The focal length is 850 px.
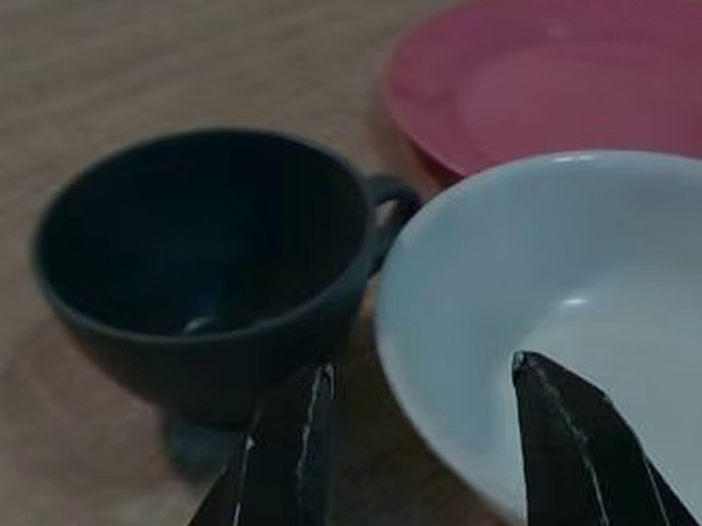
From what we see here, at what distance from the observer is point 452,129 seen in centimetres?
37.5

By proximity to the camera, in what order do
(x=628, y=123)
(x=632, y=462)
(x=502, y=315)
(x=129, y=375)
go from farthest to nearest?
1. (x=628, y=123)
2. (x=502, y=315)
3. (x=129, y=375)
4. (x=632, y=462)

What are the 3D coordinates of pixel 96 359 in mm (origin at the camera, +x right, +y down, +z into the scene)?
(-67, 25, 222)

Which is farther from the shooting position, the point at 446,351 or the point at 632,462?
the point at 446,351

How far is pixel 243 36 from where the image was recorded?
1.540 ft

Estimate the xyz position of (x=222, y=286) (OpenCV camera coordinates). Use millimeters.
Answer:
(-43, 8, 285)

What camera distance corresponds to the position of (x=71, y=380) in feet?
0.914

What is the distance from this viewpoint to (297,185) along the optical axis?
0.883 ft

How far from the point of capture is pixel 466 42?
17.13 inches

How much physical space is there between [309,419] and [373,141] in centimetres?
30.1

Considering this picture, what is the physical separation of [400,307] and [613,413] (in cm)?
14.9

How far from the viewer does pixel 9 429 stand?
0.864 feet

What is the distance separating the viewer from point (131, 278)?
0.885 ft

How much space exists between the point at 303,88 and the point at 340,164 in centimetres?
17.9

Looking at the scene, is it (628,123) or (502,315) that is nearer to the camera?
(502,315)

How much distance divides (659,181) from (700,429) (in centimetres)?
8.0

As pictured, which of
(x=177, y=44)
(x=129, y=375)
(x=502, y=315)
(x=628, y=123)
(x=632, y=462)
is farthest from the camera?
(x=177, y=44)

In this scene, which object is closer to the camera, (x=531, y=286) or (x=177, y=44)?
(x=531, y=286)

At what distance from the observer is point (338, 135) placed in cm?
38.8

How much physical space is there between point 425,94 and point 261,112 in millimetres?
79

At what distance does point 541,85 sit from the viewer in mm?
412

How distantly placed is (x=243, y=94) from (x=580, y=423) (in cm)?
35.8

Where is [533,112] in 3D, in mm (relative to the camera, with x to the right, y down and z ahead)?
(85, -70, 394)
